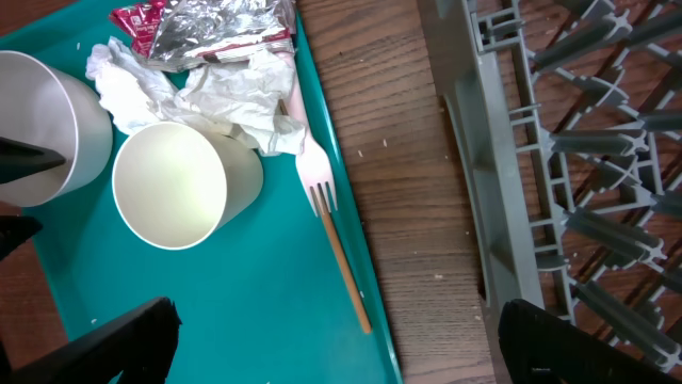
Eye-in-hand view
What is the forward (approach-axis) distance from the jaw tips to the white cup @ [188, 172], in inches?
6.7 in.
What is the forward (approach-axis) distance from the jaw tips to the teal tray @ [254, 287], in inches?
6.4 in.
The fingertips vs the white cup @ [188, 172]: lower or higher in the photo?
Lower.
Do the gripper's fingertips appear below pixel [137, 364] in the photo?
No.
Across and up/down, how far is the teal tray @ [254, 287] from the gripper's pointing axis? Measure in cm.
7.3 cm left and 12.7 cm down.
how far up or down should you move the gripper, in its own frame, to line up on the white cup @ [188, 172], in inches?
1.0 in down.
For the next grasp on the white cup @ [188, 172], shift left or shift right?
Left.
